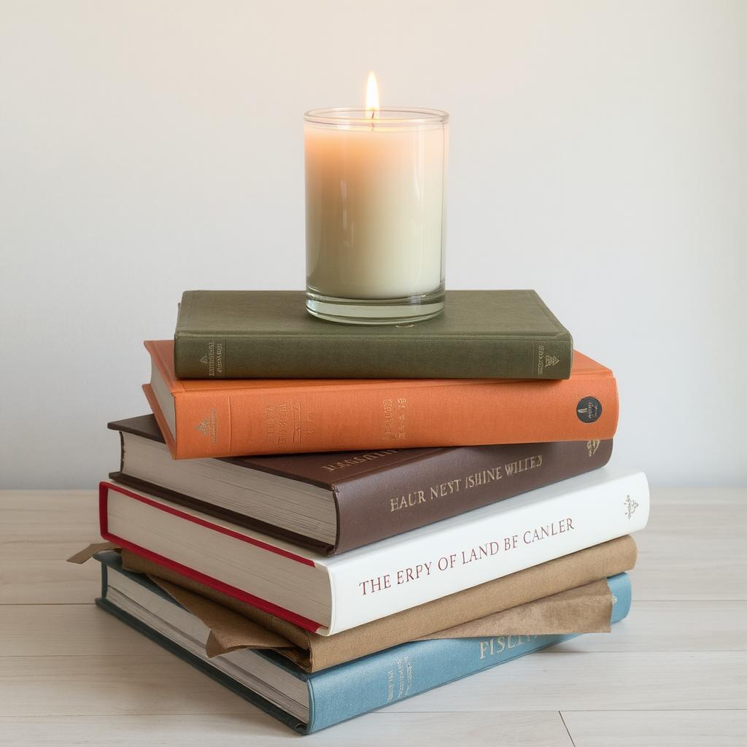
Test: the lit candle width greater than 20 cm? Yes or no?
no
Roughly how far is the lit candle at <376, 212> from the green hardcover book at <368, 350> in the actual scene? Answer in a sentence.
From the lit candle at <376, 212> to the green hardcover book at <368, 350> it is 7.1 cm.
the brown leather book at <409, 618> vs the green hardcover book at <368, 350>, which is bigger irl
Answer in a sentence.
Looking at the brown leather book at <409, 618> and the green hardcover book at <368, 350>, the one that is larger in reality is the brown leather book.
